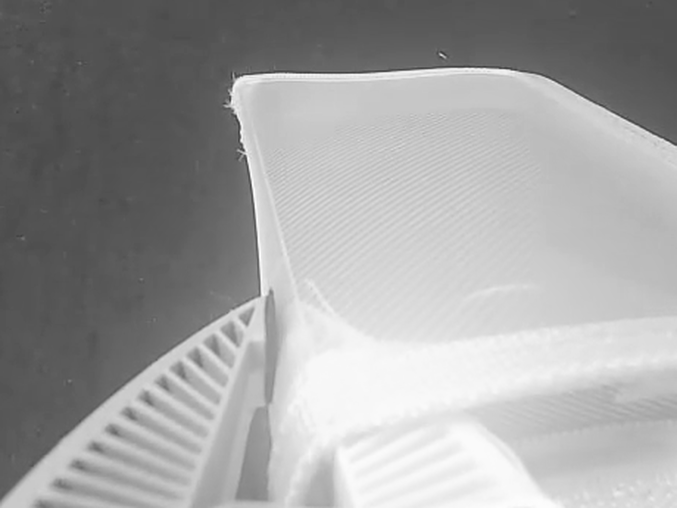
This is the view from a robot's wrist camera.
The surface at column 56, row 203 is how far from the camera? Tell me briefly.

It's roughly 27.4 cm from the lens.

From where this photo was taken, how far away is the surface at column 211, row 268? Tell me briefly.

26.8 cm from the camera.

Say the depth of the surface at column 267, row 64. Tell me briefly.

It's 30.0 cm away.

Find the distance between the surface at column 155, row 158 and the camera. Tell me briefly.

Depth: 28.4 cm.

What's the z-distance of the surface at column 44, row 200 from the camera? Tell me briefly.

The surface at column 44, row 200 sits about 27.4 cm away.

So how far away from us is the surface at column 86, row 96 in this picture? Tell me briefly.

About 29.1 cm from the camera.

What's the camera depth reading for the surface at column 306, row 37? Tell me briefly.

30.6 cm.

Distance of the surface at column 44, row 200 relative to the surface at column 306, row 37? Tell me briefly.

About 13.5 cm, straight-line.

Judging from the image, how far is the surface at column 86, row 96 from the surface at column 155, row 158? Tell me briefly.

Around 4.4 cm.

